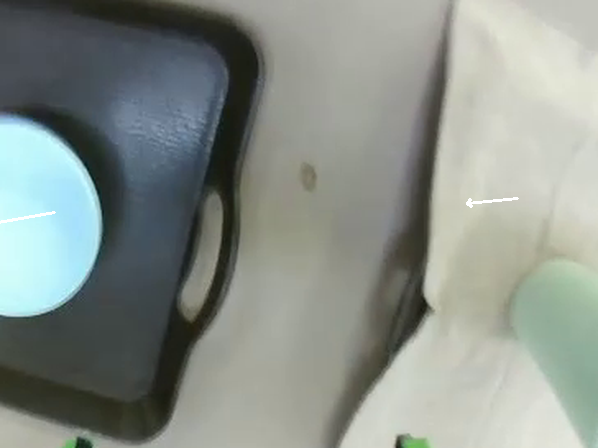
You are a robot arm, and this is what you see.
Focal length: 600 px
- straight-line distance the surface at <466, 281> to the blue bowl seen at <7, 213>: 28 centimeters
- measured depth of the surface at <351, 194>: 37 centimeters
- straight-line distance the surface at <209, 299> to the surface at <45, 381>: 15 centimeters
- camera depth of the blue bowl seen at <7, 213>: 31 centimeters
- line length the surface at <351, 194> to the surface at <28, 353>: 25 centimeters
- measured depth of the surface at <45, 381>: 40 centimeters
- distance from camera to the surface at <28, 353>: 39 centimeters
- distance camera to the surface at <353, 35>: 35 centimeters
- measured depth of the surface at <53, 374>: 40 centimeters
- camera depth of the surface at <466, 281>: 37 centimeters
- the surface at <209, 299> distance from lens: 35 centimeters
